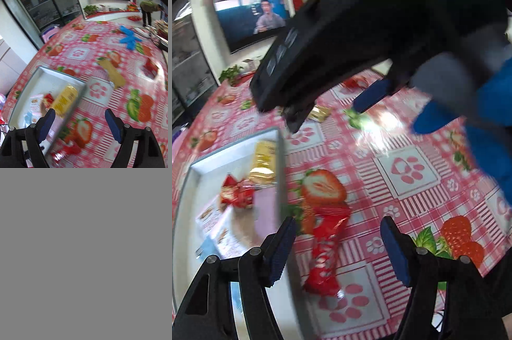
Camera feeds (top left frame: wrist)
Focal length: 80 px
Query: How far from the camera would you say the yellow snack packet at 64,101 is? Roughly is fine.
Result: Its depth is about 181 millimeters.
Query: the depth at the point at 65,66? Roughly is fine.
Result: Looks like 275 millimeters.
Query: Which has the larger distance to the camera, the red packet at 66,152 or the point at 70,48?
Result: The point at 70,48 is the farther one.
Query: Say the depth of the tan packet at 111,72. Roughly is fine.
Result: 205 millimeters or so.
Query: I'd like to know how much farther the tray at 58,73 is than the point at 102,100 from where the camera is. Roughly is fine.
Result: 39 millimeters.
Query: the depth at the point at 139,79? Roughly is fine.
Result: Close to 193 millimeters.
Query: Is the point at 125,55 out past 400 millimeters from the camera?
Result: no
Query: the point at 101,153 further than 60 millimeters from cam
Result: yes
